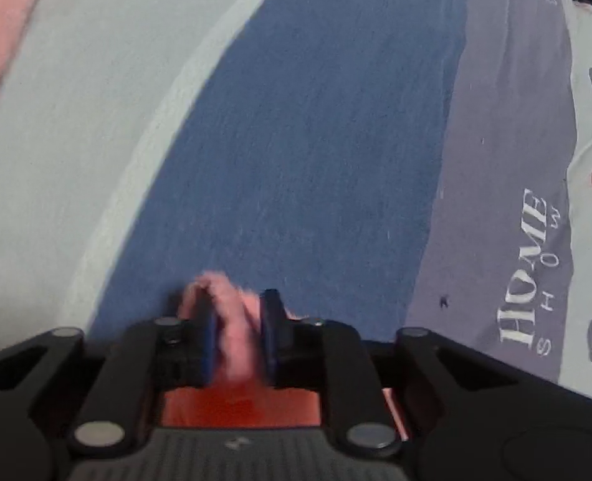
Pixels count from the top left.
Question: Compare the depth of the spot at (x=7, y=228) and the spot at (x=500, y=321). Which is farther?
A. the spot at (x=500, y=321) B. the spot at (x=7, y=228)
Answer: A

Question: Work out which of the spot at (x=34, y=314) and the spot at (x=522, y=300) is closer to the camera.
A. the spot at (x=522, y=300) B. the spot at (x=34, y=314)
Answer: B

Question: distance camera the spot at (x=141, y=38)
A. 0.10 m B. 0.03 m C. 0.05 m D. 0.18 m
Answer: D

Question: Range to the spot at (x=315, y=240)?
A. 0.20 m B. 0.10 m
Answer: A

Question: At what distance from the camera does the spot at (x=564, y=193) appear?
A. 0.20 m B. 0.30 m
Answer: B

